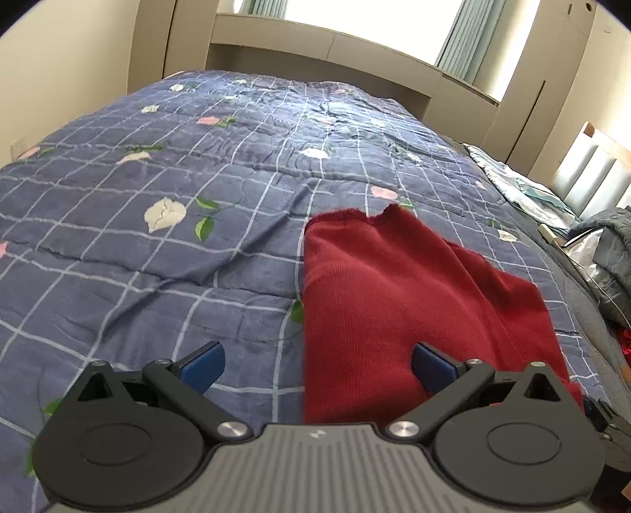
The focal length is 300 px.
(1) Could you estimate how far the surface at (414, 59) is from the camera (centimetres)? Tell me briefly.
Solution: About 131.3 centimeters.
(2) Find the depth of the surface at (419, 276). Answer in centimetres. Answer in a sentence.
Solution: The surface at (419, 276) sits about 21.3 centimeters away.
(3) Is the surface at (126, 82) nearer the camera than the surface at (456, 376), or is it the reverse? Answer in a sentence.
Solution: I'd say the surface at (456, 376).
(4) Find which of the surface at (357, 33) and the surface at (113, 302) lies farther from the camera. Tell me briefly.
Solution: Probably the surface at (357, 33).
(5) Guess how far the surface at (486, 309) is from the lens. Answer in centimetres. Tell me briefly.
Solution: Looks like 21.8 centimeters.
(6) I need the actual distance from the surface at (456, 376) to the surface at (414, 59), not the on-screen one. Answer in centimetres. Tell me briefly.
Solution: Looks like 184.9 centimeters.
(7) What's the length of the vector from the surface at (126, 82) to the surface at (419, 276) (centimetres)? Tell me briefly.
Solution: ~204.8 centimeters
